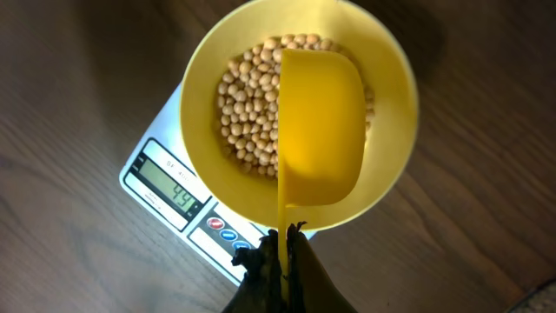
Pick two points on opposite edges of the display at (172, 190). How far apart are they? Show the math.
Actual size: about 5.3 cm
Edge pixels: (143, 164), (191, 207)
Apparent size = sqrt((191 - 143)^2 + (207 - 164)^2) = 64 px
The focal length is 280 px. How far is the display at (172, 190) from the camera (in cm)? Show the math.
Depth = focal length * actual size / apparent size = 280 * 5.3 / 64 = 23.2 cm
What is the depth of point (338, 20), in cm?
13.9
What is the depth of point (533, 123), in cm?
20.1
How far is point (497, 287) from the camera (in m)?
0.231
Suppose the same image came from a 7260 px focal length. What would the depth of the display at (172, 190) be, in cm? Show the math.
Depth = focal length * actual size / apparent size = 7260 * 5.3 / 64 = 601.2 cm
